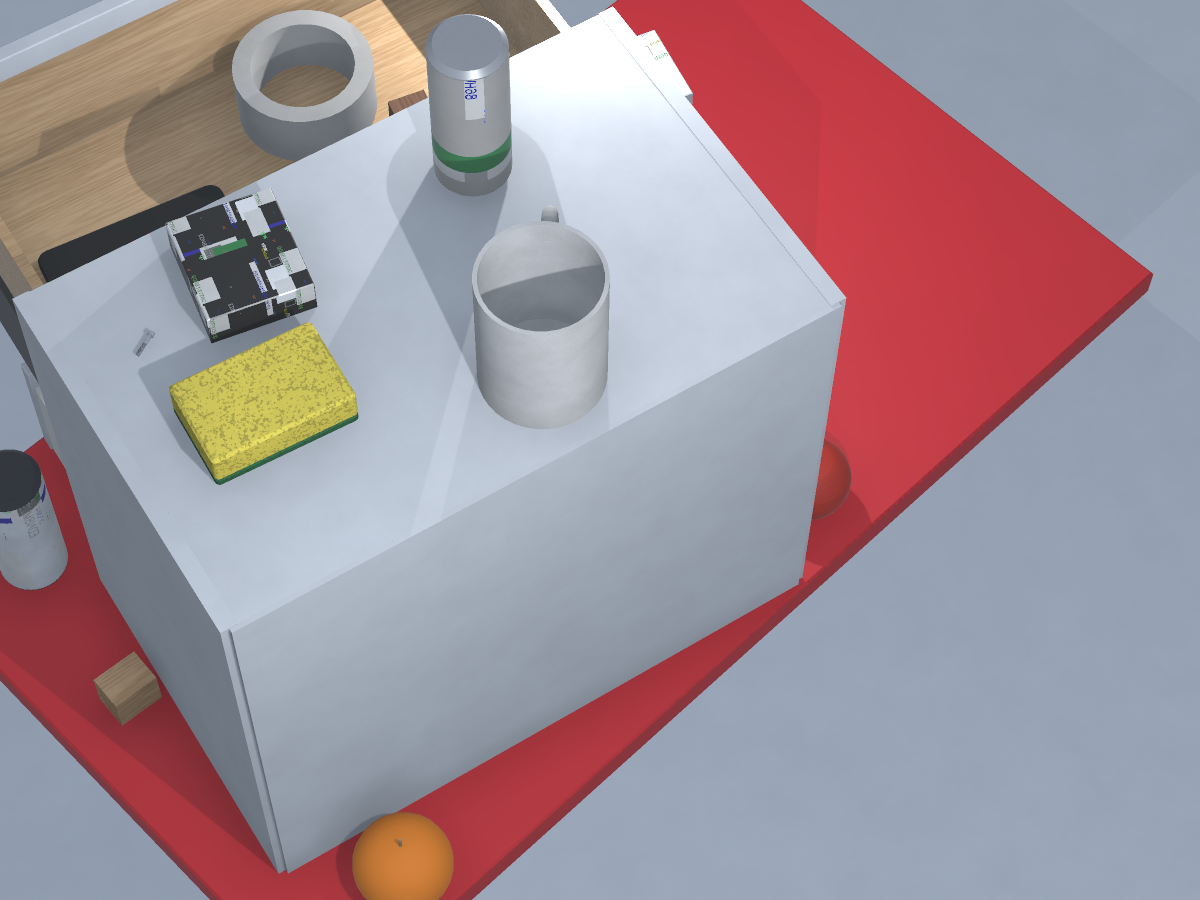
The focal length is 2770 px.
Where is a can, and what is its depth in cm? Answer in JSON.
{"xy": [470, 104], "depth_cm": 177.0}
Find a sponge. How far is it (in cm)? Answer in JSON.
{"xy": [264, 403], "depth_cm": 174.4}
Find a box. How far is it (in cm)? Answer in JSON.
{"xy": [241, 265], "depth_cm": 179.8}
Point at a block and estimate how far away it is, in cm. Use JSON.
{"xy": [127, 688], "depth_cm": 207.4}
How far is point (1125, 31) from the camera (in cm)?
340.1
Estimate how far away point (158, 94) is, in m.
2.046
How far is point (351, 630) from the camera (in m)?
1.785
